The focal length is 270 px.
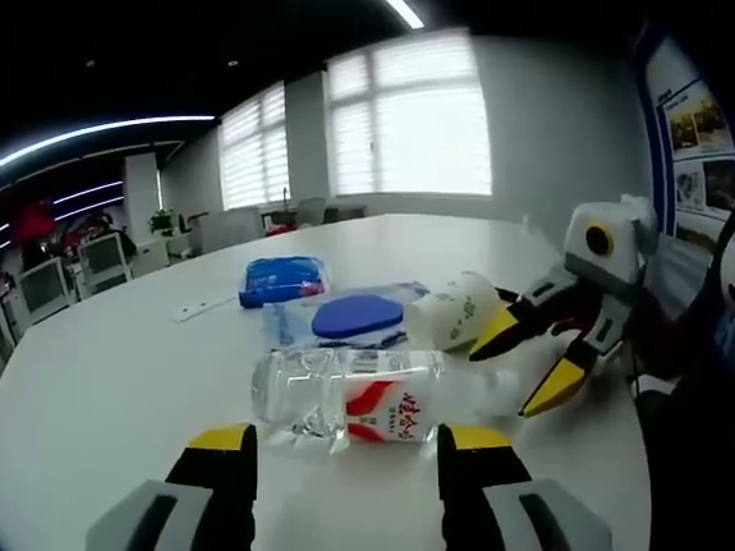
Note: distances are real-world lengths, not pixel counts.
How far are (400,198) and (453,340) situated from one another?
246.2 cm

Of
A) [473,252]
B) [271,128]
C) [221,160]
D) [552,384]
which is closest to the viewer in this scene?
[552,384]

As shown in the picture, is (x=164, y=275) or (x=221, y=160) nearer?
(x=164, y=275)

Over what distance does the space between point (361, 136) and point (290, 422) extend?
2916 millimetres

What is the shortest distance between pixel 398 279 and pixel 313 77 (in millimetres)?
3295

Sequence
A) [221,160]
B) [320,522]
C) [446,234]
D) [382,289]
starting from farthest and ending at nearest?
[221,160] > [446,234] > [382,289] > [320,522]

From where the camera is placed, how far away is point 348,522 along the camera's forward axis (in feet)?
0.321

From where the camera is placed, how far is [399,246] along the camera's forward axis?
2.527ft

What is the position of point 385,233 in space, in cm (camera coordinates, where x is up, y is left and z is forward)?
(16.3, -6.9, 103.7)

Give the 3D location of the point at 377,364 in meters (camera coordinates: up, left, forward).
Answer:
(-0.052, -0.006, 0.153)

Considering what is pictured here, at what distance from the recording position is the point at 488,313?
241mm

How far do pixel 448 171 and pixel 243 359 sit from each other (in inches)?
94.94

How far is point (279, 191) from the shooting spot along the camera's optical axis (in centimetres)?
336.4

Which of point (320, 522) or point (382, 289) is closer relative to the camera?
point (320, 522)

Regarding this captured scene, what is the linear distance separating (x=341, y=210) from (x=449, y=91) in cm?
155.2

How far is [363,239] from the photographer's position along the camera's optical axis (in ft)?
2.938

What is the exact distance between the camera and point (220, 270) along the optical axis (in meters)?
0.647

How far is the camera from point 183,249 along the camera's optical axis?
2.585 meters

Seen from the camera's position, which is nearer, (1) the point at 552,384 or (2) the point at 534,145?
(1) the point at 552,384

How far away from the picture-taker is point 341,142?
2.743 m

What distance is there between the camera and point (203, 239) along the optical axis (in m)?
1.718

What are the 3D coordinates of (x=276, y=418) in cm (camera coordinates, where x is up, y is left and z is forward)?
(-9.0, 5.8, 14.8)

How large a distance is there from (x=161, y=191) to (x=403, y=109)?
18.030 feet
